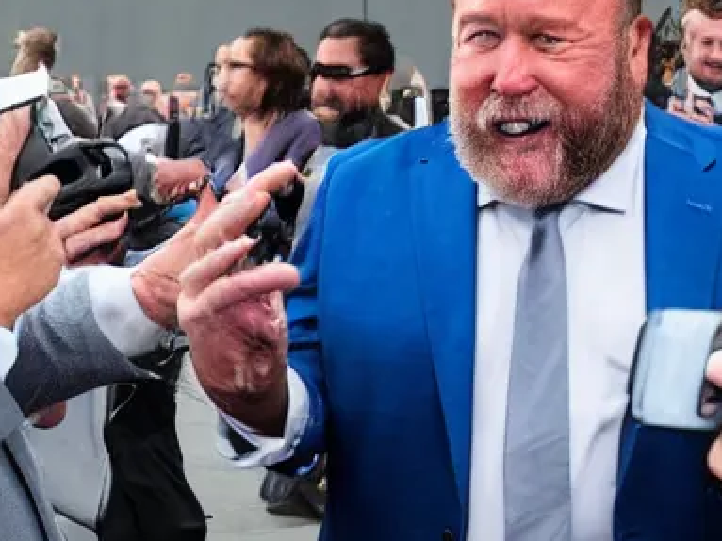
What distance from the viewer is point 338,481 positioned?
83.9 inches

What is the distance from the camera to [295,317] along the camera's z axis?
2193 mm

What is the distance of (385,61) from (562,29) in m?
3.41

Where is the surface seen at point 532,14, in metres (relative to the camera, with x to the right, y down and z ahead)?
(0.25, -0.37, 2.05)

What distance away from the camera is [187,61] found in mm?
16268

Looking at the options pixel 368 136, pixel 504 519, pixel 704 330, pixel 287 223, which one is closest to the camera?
pixel 704 330

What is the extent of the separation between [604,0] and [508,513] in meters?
0.77

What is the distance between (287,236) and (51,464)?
1.13m

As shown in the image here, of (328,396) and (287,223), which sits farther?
(287,223)

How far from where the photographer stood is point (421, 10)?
1700 centimetres

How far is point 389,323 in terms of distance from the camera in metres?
2.07

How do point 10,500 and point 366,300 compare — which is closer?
point 10,500

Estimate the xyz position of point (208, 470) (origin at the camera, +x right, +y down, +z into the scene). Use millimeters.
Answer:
(-795, 1042, 7191)

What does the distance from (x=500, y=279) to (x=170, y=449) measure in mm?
1451

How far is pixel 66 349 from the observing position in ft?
6.36

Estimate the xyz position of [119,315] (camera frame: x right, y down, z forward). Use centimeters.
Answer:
(-34, 6, 195)

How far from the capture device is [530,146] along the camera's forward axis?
6.81ft

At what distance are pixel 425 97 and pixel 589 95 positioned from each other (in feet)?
25.9

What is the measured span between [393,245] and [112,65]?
14270 millimetres

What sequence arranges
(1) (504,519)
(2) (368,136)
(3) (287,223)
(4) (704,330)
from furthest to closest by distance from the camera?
(2) (368,136) → (3) (287,223) → (1) (504,519) → (4) (704,330)

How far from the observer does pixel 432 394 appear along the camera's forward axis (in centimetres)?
202

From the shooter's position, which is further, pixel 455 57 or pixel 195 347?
pixel 455 57

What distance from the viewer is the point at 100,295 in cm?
197
